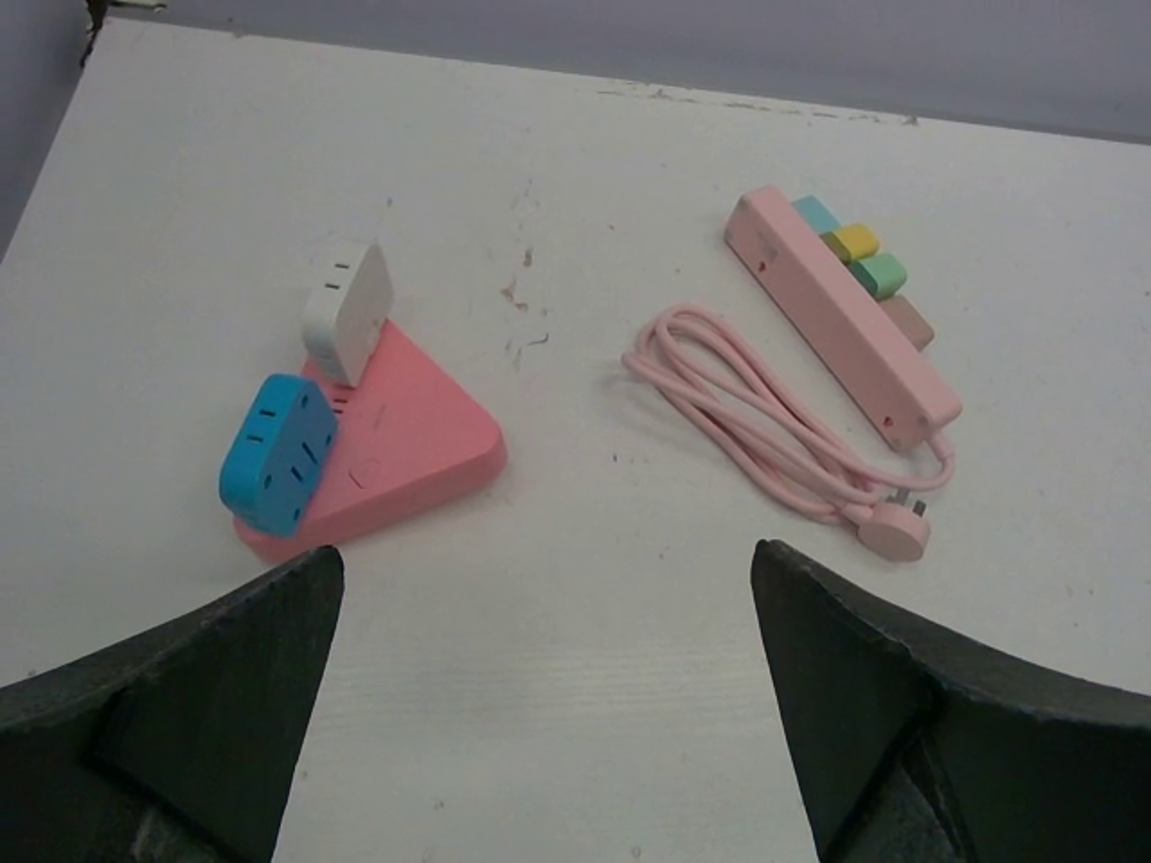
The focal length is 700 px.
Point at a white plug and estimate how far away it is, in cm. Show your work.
Location: (349, 304)
Opposite edges: (322, 371), (373, 243)
Size in the image = sqrt((373 - 322)**2 + (371 - 243)**2) = 138 px
Real size ~ 6.8 cm
Distance = focal length * real size / size in the image = 700 * 6.8 / 138 = 34.5 cm
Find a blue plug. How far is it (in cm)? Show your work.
Location: (277, 457)
Opposite edges: (246, 522), (315, 384)
Size in the image = sqrt((315 - 246)**2 + (522 - 384)**2) = 154 px
Real size ~ 6.6 cm
Distance = focal length * real size / size in the image = 700 * 6.6 / 154 = 30.0 cm
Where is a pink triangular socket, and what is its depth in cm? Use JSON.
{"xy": [418, 444], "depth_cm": 34.8}
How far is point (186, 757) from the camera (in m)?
0.086
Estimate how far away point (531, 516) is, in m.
0.386
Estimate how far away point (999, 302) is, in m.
0.527
